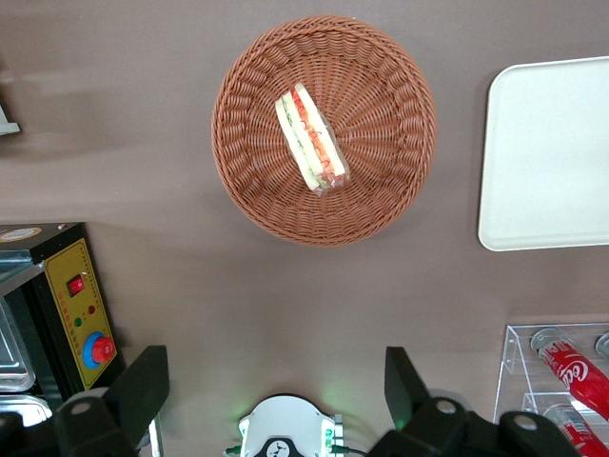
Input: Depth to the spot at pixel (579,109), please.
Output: It's roughly 501 millimeters from the lens.
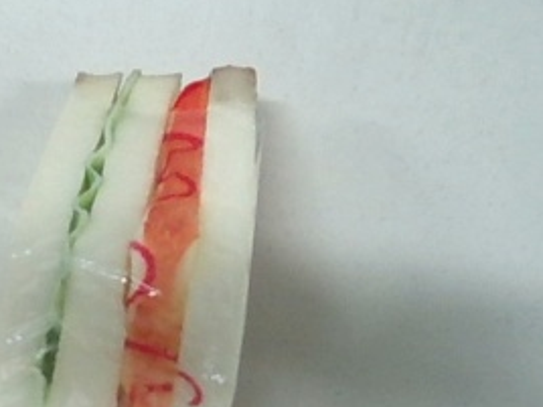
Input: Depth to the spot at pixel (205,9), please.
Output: It's roughly 221 millimeters from the lens.
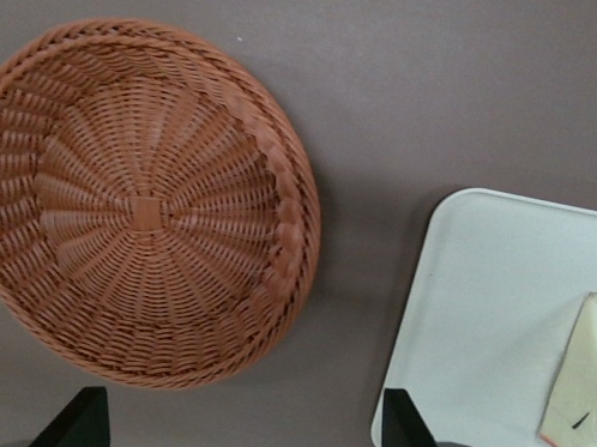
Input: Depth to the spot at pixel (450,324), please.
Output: It's roughly 401 millimeters from the lens.
